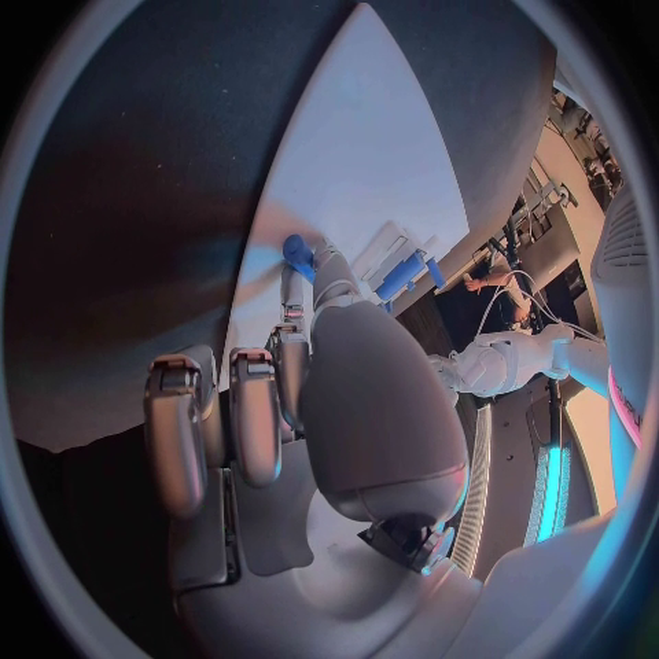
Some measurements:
Question: Is the camera more than 210mm away from pixel <206, 334>? Return a boolean.
Answer: False

Question: Is pixel <177, 258> at less than 140mm from the camera? Return a boolean.
Answer: True

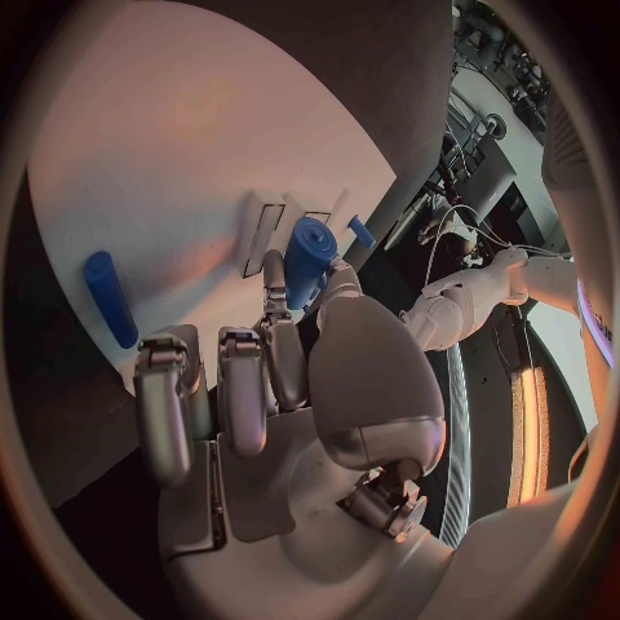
Question: Is the camera more than 500mm away from pixel <349, 225>? Return a boolean.
Answer: False

Question: Is pixel <248, 311> at less than 100mm from the camera? Return a boolean.
Answer: False

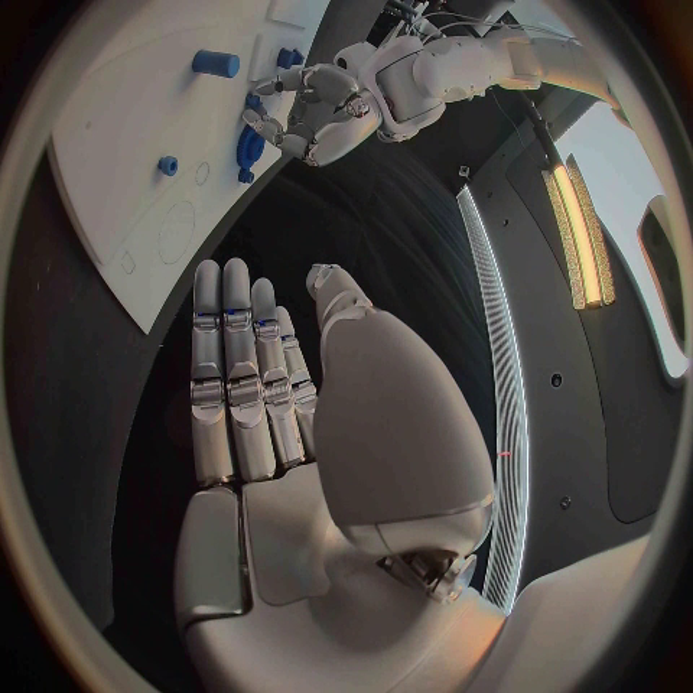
Question: Is the camera more than 2300mm away from pixel <376, 185>? Return a boolean.
Answer: False

Question: Is pixel <510, 301> at less than 3000mm from the camera? Return a boolean.
Answer: True

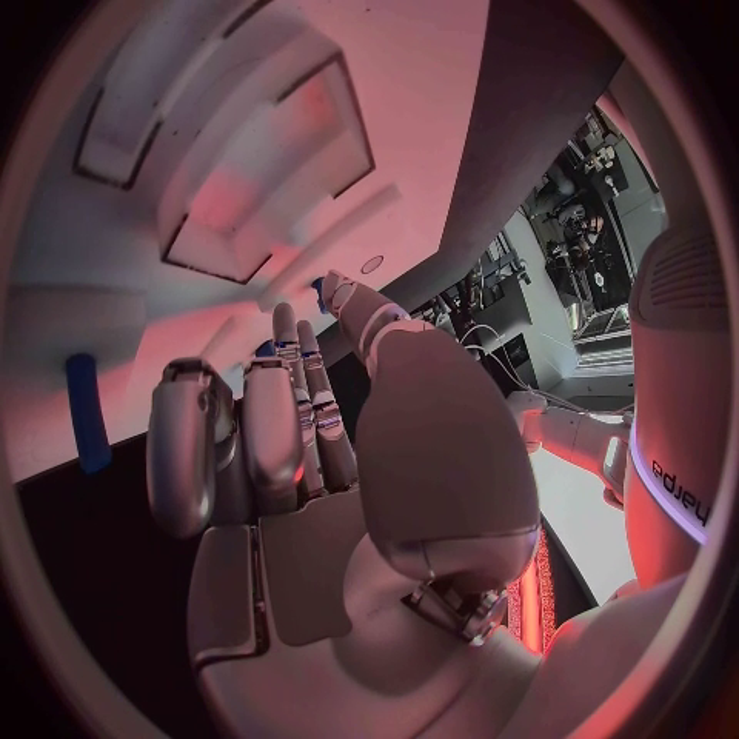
Question: Is the camera more than 200mm away from pixel <207, 347>? Return a boolean.
Answer: False

Question: Is pixel <531, 444> at less than 180mm from the camera? Return a boolean.
Answer: False

